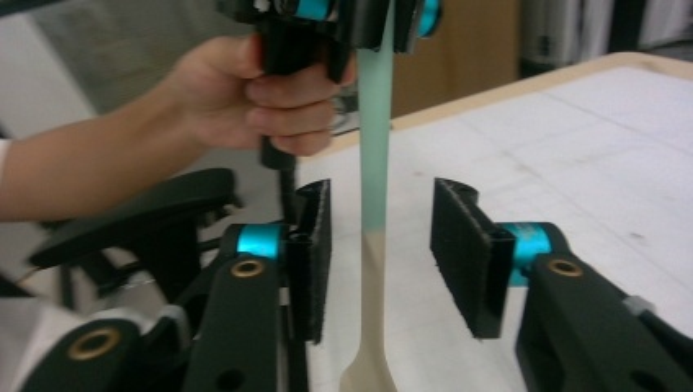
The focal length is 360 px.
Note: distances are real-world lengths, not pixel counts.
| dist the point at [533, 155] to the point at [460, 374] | 268 millimetres |
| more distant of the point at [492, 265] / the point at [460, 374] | The point at [460, 374] |
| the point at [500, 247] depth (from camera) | 74 millimetres |
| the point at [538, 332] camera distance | 68 millimetres |
